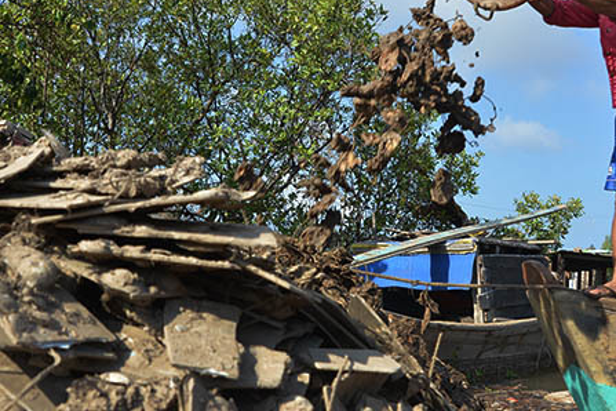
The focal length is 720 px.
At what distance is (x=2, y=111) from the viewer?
10879 millimetres

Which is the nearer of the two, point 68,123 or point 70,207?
point 70,207

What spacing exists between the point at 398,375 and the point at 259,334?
32.0 inches

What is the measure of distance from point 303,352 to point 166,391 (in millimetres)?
861

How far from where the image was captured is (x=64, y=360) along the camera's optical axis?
2883mm

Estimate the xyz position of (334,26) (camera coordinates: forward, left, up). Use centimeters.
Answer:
(1453, -52, 362)

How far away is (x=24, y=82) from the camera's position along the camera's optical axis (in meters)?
10.1

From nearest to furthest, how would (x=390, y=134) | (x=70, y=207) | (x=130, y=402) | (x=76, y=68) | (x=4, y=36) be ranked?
1. (x=130, y=402)
2. (x=70, y=207)
3. (x=390, y=134)
4. (x=4, y=36)
5. (x=76, y=68)

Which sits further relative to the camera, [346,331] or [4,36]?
[4,36]

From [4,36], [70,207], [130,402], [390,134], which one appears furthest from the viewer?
[4,36]

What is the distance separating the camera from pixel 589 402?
5803 millimetres

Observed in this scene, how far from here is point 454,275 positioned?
1214cm

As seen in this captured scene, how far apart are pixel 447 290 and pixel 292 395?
1092cm

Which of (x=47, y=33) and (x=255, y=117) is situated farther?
(x=255, y=117)

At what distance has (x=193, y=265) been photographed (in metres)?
3.22

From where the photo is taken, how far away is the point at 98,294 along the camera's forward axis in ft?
11.3

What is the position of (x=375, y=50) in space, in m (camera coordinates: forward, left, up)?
(5.19, -0.48, 1.12)

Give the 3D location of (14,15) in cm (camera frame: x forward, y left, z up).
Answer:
(1073, 446, 287)

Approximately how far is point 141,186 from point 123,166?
1.11 feet

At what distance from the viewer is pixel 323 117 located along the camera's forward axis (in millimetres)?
14258

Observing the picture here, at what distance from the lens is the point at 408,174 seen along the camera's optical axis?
15.4 metres

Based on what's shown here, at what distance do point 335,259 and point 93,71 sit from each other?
10384 mm

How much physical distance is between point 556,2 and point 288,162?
9710mm
